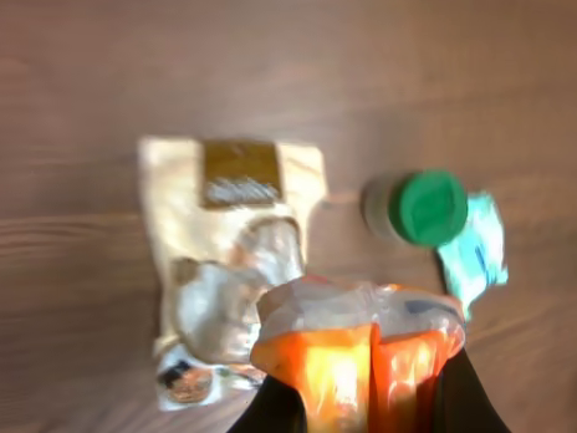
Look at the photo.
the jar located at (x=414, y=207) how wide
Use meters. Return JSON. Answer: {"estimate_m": 0.060}
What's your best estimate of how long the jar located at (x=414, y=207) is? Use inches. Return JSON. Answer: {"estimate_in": 3.9}
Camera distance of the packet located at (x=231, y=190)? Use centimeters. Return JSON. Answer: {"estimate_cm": 33.8}
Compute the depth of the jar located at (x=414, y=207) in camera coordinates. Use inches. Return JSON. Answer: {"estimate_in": 13.1}
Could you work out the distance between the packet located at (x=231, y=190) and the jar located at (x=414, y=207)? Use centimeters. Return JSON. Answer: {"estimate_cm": 15.3}
